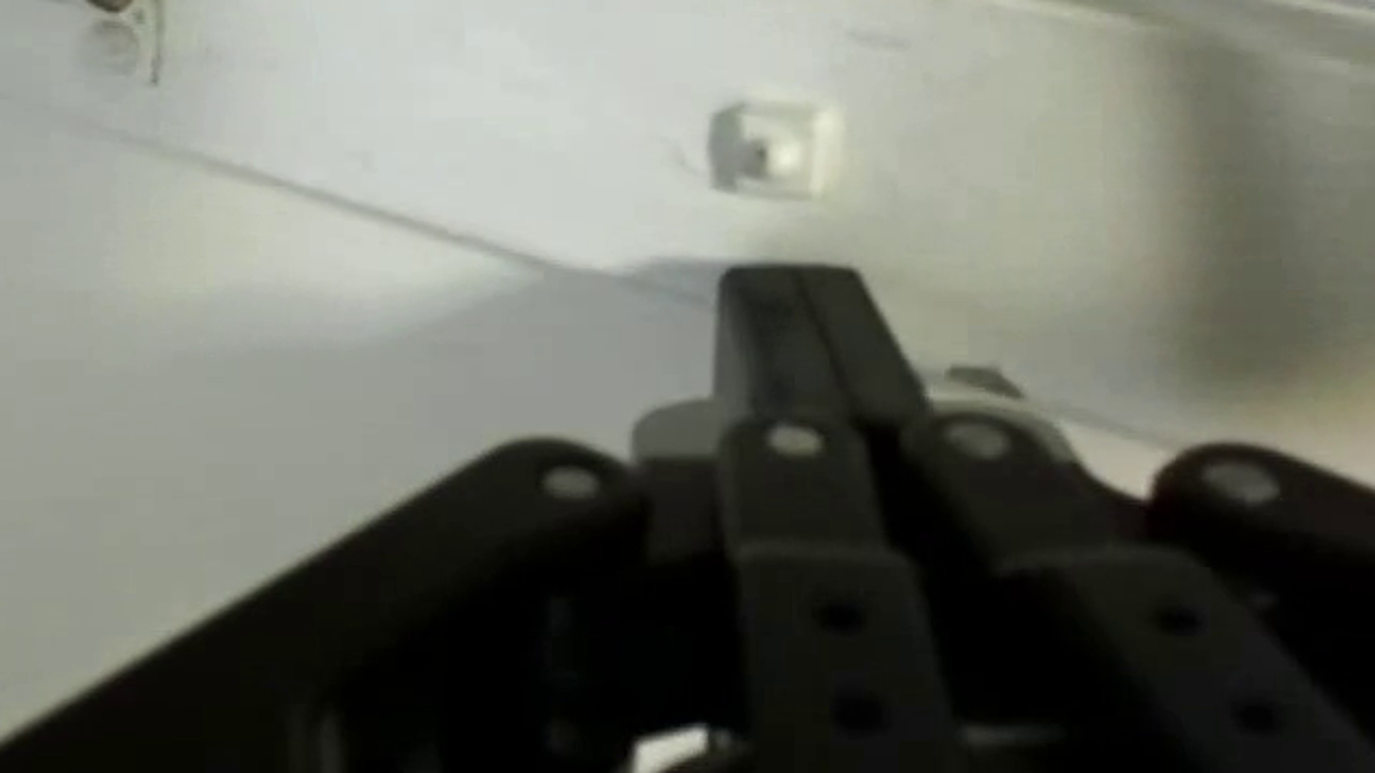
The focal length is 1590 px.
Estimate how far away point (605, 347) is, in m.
0.18
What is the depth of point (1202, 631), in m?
0.10
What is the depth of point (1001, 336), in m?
0.16
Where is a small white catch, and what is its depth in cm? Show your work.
Position in the image: (776, 148)
Edges: (709, 150), (836, 150)
Size in pixels = 836 - 709 = 127 px
Actual size: about 1.3 cm
Distance from the camera = focal length * actual size / size in pixels = 1590 * 1.3 / 127 = 16.3 cm
